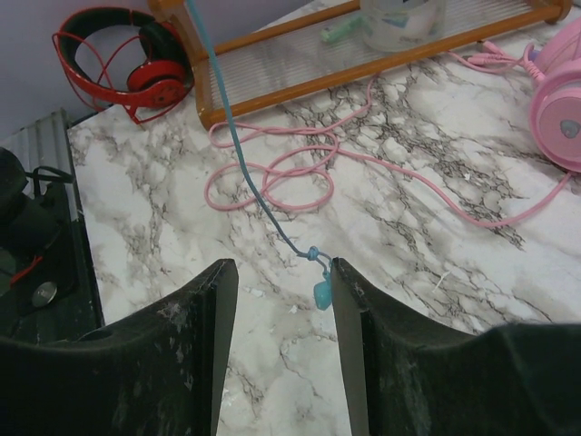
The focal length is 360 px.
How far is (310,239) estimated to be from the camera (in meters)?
0.368

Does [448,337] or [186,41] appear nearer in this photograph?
[448,337]

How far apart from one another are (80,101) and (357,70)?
0.493 meters

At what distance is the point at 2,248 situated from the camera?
0.414 meters

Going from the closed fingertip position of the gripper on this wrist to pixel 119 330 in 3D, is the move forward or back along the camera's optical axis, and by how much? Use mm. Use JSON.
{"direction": "back", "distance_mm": 72}

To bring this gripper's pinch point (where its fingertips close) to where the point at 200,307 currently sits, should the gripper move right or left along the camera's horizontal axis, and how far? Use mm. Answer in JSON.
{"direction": "left", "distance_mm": 20}

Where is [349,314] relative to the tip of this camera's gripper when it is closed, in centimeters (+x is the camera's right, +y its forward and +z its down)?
(2.1, -5.3, 0.6)

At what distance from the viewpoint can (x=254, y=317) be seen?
1.098 feet

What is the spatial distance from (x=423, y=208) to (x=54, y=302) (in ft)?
1.355

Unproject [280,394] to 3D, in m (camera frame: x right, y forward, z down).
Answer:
(-0.011, 0.293, 0.144)

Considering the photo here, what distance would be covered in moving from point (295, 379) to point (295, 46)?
19.04 inches

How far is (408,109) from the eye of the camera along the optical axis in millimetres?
439

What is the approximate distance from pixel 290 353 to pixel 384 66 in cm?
37.0

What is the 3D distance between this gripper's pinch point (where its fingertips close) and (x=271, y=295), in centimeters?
20.2

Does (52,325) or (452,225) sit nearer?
(452,225)

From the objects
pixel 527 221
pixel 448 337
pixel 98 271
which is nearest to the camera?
pixel 448 337

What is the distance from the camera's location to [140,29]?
0.537 metres

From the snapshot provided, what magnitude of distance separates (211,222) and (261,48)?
328 mm

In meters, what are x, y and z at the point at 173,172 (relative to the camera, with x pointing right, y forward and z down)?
(-0.158, 0.471, -0.064)

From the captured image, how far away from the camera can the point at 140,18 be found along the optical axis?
56.2cm

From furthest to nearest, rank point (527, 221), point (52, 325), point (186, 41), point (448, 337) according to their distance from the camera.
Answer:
point (186, 41), point (52, 325), point (527, 221), point (448, 337)

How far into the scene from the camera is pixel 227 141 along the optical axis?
0.481 m

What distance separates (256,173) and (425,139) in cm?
20.2

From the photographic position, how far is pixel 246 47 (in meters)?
0.580

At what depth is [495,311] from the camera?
290mm

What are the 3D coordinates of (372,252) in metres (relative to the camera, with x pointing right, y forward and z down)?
(0.077, 0.345, 0.030)
